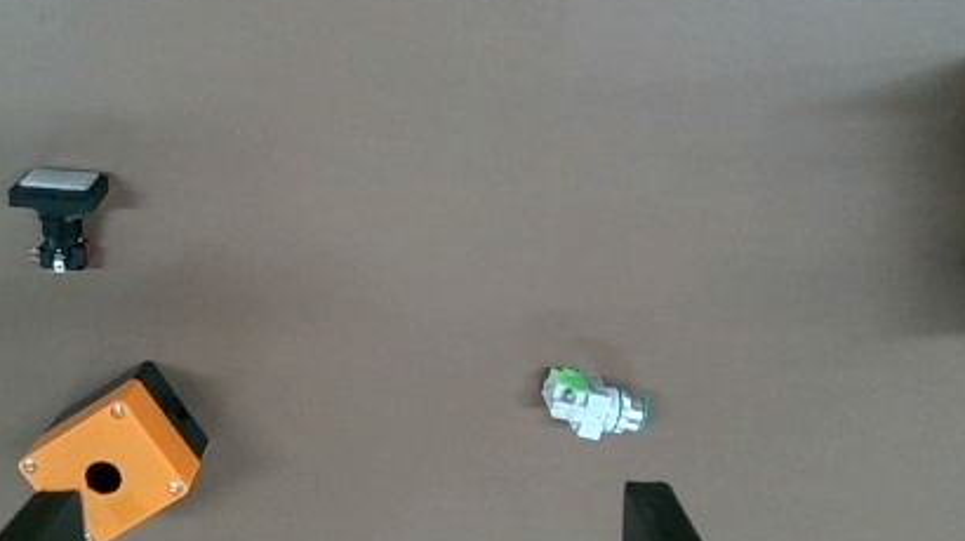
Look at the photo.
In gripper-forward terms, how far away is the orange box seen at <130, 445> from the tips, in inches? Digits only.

14.3

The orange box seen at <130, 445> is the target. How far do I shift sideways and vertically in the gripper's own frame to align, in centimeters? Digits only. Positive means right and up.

-16.0, -13.7

